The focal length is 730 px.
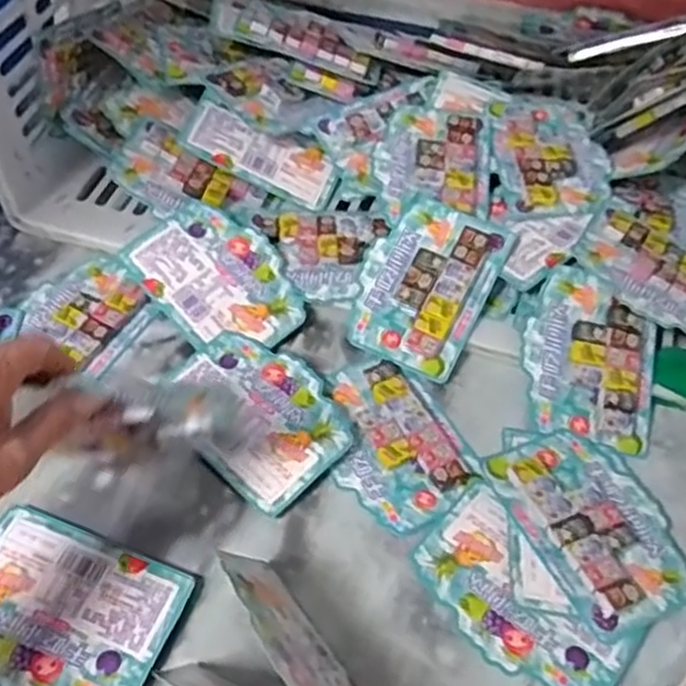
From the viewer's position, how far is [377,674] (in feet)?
1.502

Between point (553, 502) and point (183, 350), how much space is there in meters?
0.307

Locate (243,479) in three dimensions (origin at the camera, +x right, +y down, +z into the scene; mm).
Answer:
(-71, 98, 522)

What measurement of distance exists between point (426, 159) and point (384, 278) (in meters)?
0.124

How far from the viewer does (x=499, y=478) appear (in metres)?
0.521

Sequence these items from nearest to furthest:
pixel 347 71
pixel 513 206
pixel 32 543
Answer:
pixel 32 543, pixel 513 206, pixel 347 71

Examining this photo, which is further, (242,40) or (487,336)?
(242,40)

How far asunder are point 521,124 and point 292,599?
0.475 m

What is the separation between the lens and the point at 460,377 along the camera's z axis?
0.600 m

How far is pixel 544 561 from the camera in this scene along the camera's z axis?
47.8 cm

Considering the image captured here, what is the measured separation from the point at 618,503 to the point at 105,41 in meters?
0.590

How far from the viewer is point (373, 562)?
1.630 ft

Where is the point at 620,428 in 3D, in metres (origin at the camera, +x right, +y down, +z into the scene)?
(0.209, 0.064, 0.555)

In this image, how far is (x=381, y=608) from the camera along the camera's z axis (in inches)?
18.94

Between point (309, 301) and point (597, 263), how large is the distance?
235 millimetres

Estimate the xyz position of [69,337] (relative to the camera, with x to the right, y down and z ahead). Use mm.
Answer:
(-221, -5, 588)

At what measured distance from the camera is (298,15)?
74.2 cm

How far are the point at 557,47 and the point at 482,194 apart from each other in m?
0.206

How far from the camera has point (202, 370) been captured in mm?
570

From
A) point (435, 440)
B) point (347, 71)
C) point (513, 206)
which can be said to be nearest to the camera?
point (435, 440)

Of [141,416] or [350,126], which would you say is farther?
[350,126]

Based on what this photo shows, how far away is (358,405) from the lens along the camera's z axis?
0.568 metres

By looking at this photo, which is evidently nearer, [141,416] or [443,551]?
[141,416]
